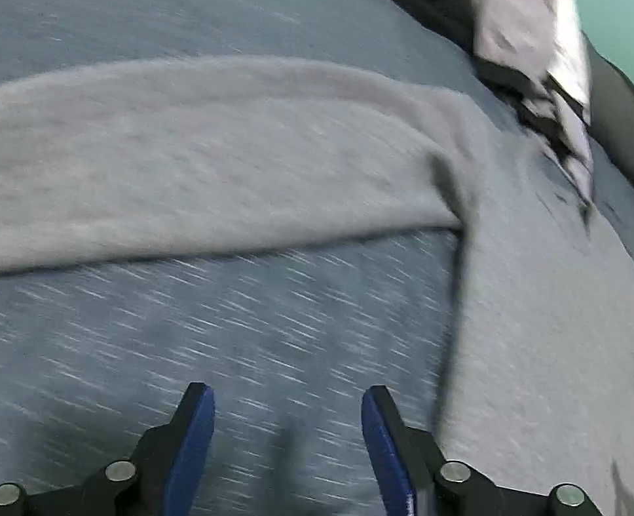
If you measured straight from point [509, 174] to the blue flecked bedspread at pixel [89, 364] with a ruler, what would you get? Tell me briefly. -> About 38.2 centimetres.
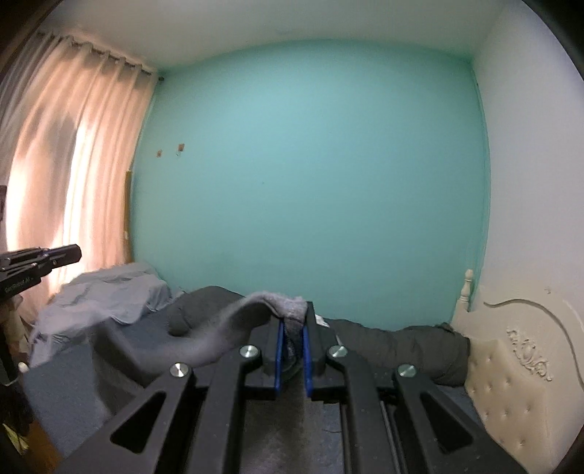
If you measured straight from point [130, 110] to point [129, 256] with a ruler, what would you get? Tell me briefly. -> About 140.6 centimetres.
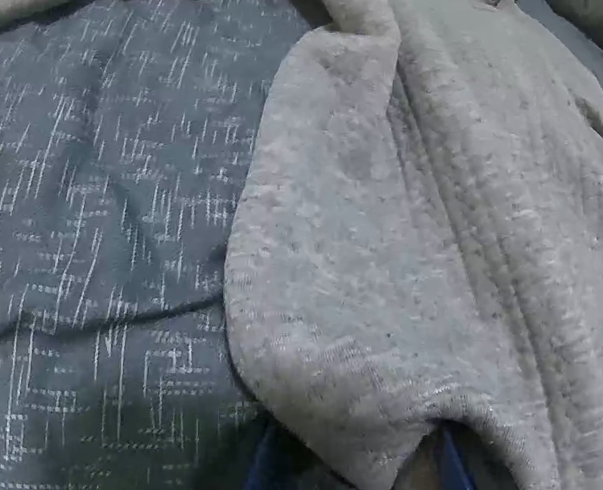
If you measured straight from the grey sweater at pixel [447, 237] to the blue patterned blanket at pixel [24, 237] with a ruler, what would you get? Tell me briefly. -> About 15.0 centimetres.
